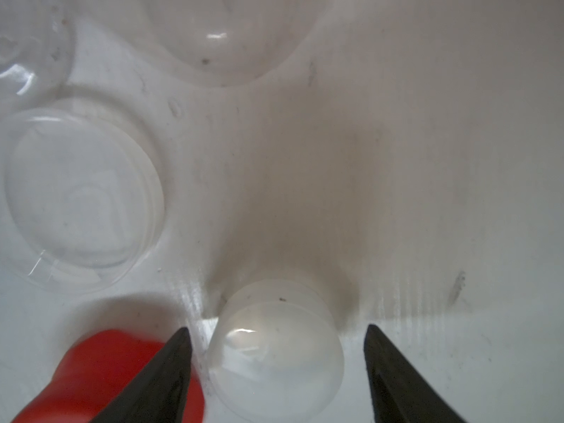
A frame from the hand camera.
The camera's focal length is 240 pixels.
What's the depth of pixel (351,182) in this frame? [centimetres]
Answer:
9.7
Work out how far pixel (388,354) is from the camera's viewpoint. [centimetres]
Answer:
8.2
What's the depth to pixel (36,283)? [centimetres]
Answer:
9.9
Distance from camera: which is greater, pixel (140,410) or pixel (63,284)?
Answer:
pixel (63,284)
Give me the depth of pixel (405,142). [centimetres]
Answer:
9.4
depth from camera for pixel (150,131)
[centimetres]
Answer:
8.9
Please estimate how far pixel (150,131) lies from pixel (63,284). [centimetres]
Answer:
7.4
